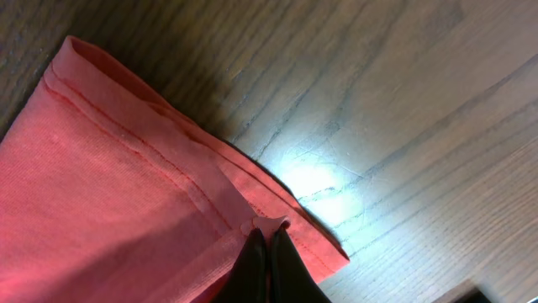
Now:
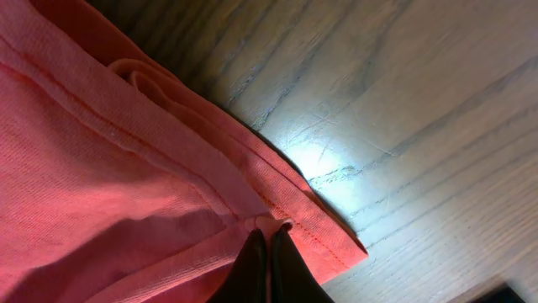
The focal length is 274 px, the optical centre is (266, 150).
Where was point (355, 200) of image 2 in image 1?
[337, 215]
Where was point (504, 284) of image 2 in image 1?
[475, 288]
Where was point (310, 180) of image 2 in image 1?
[299, 199]
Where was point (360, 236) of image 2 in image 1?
[343, 246]
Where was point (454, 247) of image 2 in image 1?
[426, 255]
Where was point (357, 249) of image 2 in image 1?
[341, 257]
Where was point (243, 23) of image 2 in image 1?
[245, 83]
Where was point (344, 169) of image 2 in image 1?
[326, 190]
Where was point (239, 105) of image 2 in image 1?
[242, 142]
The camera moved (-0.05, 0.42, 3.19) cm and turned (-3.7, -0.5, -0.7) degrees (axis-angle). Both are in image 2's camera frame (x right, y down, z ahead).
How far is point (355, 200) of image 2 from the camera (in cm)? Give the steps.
Same point in image 1: (337, 215)
Lens distortion: small
With the camera's turn undone = (337, 215) rotated by (3.7, 0.5, 0.7) degrees = (338, 198)
Shift in x = 338 - 355 = -17 px
Pixels from centre = 338 - 266 = 72 px
Depth = (focal length * move right - pixels from centre * move ahead) / shift = (274 * (-0.05) - 72 * 3.19) / (-17) = (-13.7 - 229.68) / (-17) = -243.38 / (-17) = 14.3 cm
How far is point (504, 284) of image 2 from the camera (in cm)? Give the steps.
Same point in image 1: (475, 288)
Lens distortion: small
With the camera's turn undone = (475, 288) rotated by (3.7, 0.5, 0.7) degrees = (471, 270)
Shift in x = 471 - 504 = -33 px
Pixels from centre = 471 - 266 = 205 px
Depth = (focal length * move right - pixels from centre * move ahead) / shift = (274 * (-0.05) - 205 * 3.19) / (-33) = (-13.7 - 653.95) / (-33) = -667.65 / (-33) = 20.2 cm
